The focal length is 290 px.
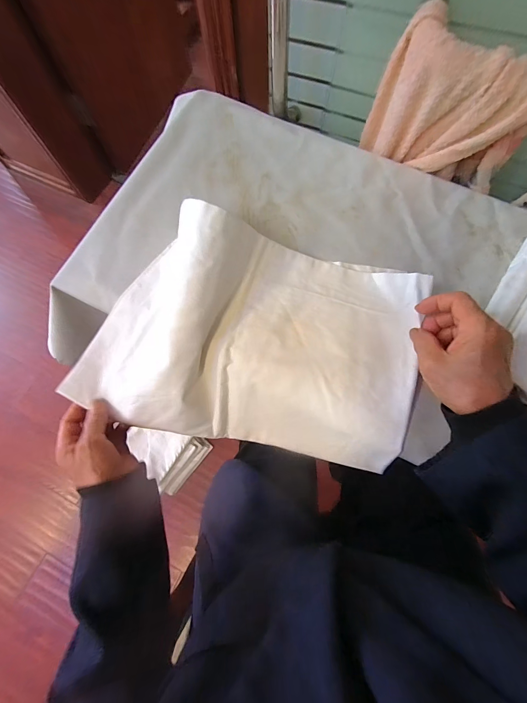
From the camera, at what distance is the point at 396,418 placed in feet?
1.023

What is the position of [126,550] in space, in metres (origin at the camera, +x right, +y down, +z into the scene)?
(-0.144, 0.207, 0.304)

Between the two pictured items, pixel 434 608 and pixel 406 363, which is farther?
pixel 406 363

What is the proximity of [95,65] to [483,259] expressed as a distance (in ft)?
4.358

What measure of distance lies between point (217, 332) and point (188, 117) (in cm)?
34.9

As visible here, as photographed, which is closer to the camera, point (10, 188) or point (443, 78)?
point (443, 78)

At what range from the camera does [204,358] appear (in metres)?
0.341

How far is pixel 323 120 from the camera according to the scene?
0.476 meters

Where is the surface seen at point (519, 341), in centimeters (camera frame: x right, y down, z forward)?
(26.4, -1.1, 30.0)

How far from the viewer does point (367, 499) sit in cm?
54.1

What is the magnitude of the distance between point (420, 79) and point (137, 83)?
1.185 m

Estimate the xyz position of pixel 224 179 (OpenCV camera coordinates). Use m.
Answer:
(-0.054, -0.240, 0.407)

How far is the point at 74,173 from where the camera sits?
1.119 metres

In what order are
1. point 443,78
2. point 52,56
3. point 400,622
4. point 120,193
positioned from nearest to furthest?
point 400,622 → point 443,78 → point 120,193 → point 52,56

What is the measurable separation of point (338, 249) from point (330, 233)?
25 mm

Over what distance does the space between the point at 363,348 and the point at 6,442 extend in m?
1.347

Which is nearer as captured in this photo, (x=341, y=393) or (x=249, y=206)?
(x=341, y=393)

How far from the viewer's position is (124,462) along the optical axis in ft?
1.082

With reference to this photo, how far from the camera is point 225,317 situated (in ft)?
1.115

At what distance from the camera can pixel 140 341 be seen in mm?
355

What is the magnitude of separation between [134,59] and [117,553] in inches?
57.28

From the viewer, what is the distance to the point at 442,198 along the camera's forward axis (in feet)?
1.330

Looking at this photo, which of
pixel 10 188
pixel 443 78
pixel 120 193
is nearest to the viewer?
pixel 443 78
